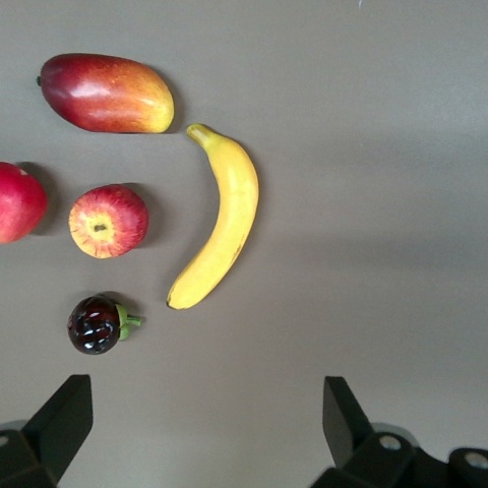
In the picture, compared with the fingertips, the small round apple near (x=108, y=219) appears higher.
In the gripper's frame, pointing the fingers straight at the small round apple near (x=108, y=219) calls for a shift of 10.3 cm to the left and 7.1 cm up.
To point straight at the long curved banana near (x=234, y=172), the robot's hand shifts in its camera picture up.
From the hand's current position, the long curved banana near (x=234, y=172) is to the right.
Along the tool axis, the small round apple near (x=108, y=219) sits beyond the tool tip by 20.3 cm.
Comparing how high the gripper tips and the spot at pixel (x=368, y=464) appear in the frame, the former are higher.
